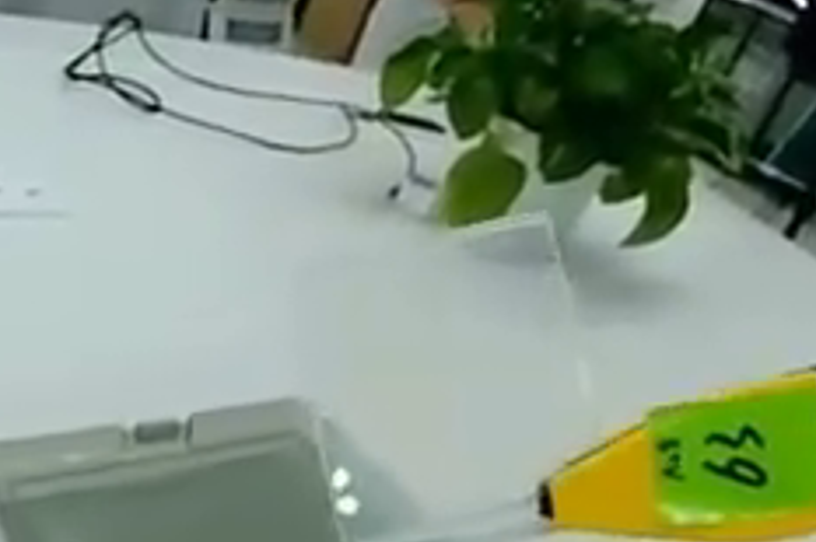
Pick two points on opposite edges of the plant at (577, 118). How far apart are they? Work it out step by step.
True span: about 24.7 cm
Edge pixels: (492, 33), (680, 221)
Apparent span = sqrt((680 - 492)^2 + (221 - 33)^2) = 266 px
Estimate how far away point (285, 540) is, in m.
0.27
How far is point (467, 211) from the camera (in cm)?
64.8
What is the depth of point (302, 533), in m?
0.28
